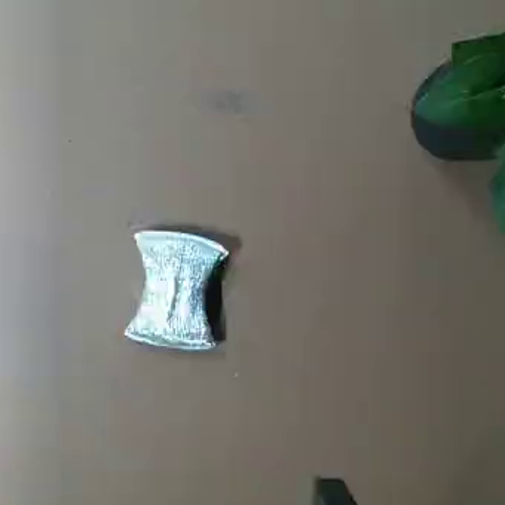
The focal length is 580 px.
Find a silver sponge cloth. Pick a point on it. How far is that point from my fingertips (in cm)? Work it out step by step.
Where the fingertips would meet: pixel (148, 484), depth ≈ 15.6 cm
Silver sponge cloth: pixel (178, 293), depth ≈ 58.9 cm
Forward = object depth - fingertip depth = 58.9 - 15.6 = 43.3 cm
Right of the fingertips ≈ 0.7 cm
Down from the fingertips ≈ -4.4 cm
Distance = sqrt(forward^2 + right^2 + down^2) = sqrt(43.3^2 + 0.7^2 + (-4.4)^2) = 43.5 cm
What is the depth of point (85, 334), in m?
0.618
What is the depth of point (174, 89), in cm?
57.2
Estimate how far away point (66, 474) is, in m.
0.646
